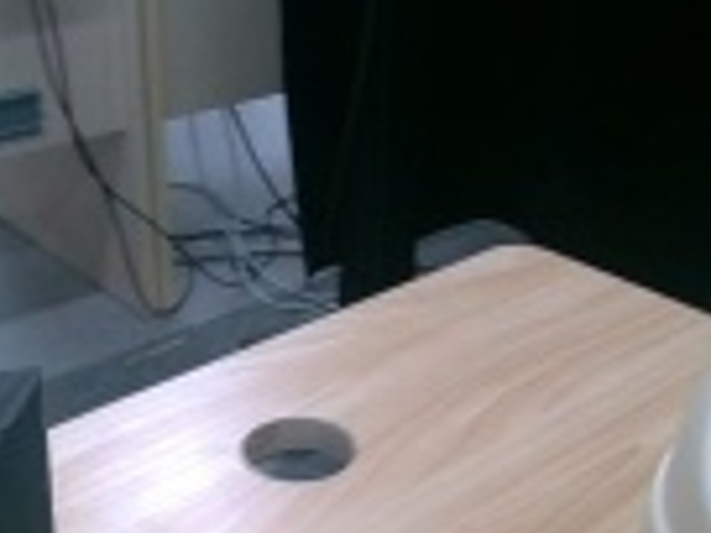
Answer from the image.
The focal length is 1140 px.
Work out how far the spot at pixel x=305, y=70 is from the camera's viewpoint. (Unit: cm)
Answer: approx. 148.0 centimetres
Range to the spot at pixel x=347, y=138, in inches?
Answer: approx. 59.9 inches
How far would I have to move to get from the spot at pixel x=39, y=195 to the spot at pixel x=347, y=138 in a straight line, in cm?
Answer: approx. 66.4 centimetres
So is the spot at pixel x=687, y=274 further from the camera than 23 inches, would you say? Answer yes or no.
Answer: yes
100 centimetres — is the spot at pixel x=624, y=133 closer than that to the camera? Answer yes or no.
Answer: no
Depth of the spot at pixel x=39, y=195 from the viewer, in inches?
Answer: approx. 75.8 inches
